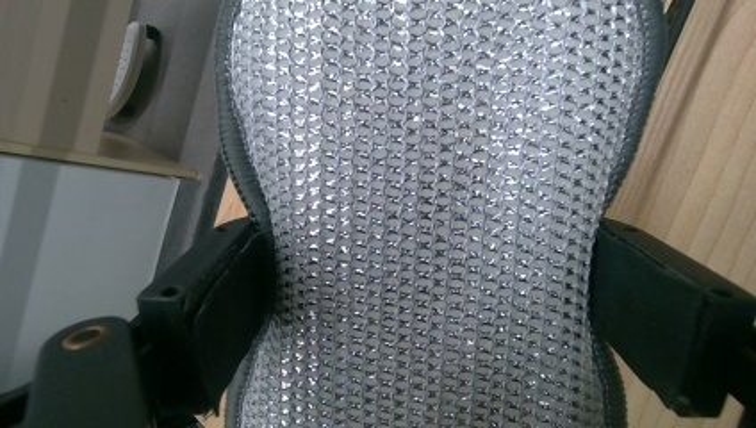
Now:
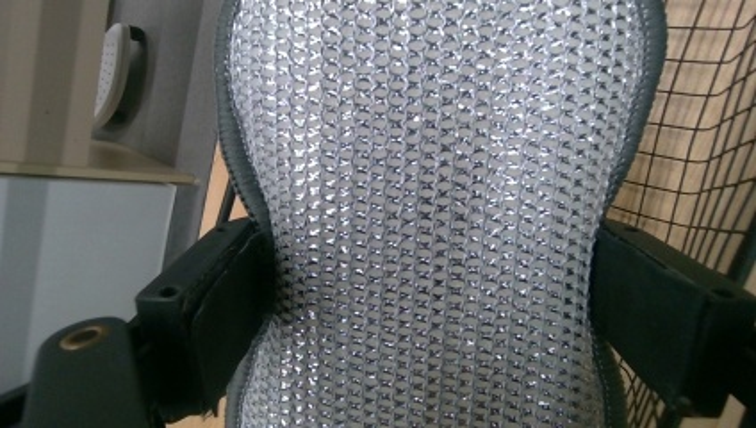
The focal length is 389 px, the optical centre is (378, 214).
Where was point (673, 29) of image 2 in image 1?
hidden
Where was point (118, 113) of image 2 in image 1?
[127, 107]
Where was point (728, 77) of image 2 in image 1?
hidden
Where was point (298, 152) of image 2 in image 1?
moved
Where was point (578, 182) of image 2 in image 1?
moved
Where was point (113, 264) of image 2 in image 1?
[112, 251]
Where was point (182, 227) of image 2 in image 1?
[182, 221]
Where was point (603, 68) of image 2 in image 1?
moved
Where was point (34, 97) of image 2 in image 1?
[54, 85]
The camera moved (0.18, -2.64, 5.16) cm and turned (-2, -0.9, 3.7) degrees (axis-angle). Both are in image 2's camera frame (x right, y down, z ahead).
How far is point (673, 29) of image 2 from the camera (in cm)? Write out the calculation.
Match in image 1: hidden, so can't triangulate
Depth ≈ 16.5 cm
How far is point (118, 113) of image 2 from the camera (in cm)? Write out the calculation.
Match in image 1: (127, 107)
Lens distortion: small
Without the rotation = (127, 107) rotated by (2, 0.9, -3.7) degrees = (126, 110)
Parallax in x = 126 − 118 = 8 px, too small to triangulate
Depth ≈ 162.8 cm
